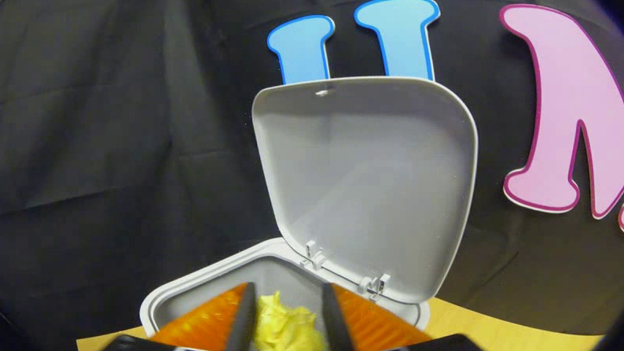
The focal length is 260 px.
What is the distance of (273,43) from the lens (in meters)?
0.41

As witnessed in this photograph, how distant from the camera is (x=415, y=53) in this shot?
319 mm

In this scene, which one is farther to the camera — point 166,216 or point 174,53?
point 166,216

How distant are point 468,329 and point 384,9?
2.221ft

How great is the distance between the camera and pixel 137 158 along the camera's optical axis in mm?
572

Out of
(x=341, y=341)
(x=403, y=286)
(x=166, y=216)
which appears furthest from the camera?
(x=166, y=216)

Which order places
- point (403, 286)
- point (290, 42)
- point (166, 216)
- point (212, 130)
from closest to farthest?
point (403, 286), point (290, 42), point (212, 130), point (166, 216)

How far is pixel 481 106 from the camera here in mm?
285

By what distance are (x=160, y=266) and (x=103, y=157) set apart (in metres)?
0.45

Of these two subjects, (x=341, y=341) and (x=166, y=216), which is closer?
(x=341, y=341)

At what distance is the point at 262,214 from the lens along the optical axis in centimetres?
59.1

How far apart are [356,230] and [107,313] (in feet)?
2.71

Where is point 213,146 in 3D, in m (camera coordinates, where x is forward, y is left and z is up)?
(0.533, 0.220, 0.075)

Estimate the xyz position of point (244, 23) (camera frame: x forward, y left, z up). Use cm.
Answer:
(39.7, 12.0, 33.9)

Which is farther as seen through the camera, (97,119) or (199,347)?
(97,119)

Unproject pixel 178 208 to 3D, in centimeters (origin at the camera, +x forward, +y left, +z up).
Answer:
(62.9, 37.2, -10.4)

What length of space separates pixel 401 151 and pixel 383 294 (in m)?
0.19

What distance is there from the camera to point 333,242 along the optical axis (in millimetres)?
309

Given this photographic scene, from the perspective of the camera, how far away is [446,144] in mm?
171

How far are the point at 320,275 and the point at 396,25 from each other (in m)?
0.43

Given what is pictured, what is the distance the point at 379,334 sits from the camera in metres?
0.08

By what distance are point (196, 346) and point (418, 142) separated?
0.20 m

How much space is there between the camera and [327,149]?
267mm
